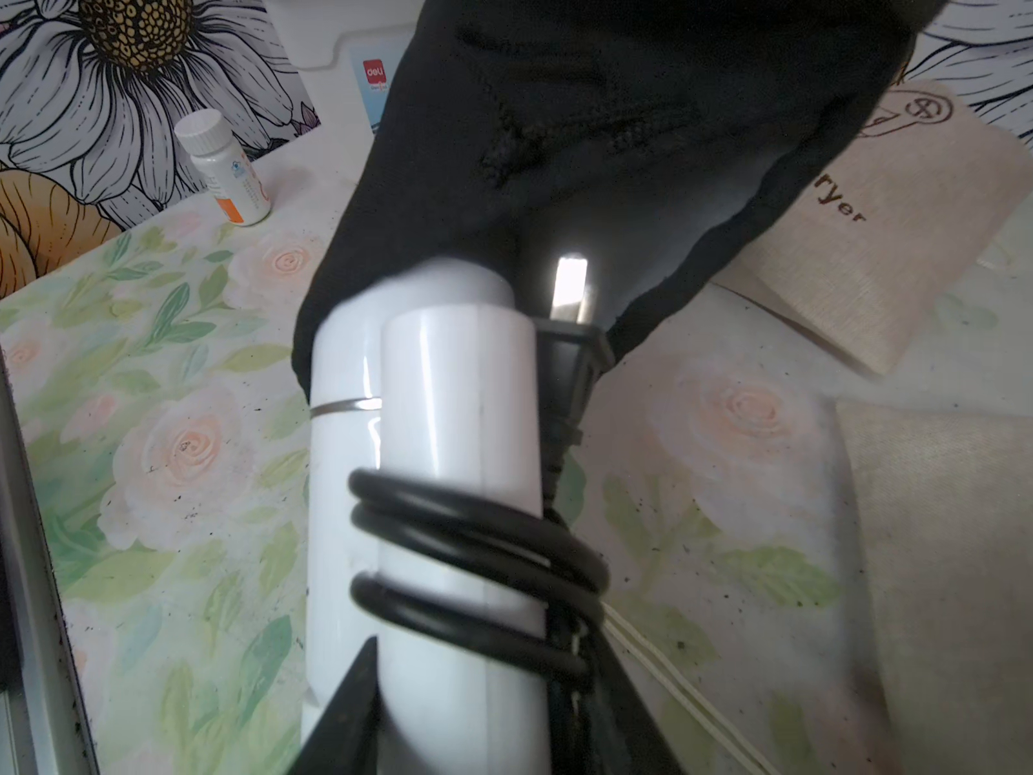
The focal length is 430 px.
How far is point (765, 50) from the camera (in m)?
0.096
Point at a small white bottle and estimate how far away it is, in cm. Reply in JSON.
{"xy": [201, 130], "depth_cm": 34.4}
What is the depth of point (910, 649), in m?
0.155
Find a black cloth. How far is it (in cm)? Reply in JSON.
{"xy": [546, 98], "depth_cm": 10.7}
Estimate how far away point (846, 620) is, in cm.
20.1
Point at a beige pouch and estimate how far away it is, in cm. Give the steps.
Location: (890, 224)
Endpoints: (801, 325), (969, 110)
Apparent size = √((969 − 801)² + (325 − 110)²) = 273 px
True size ≈ 16.2 cm
Depth = focal length × true size / apparent size = 430 × 16.2 / 273 = 25.5 cm
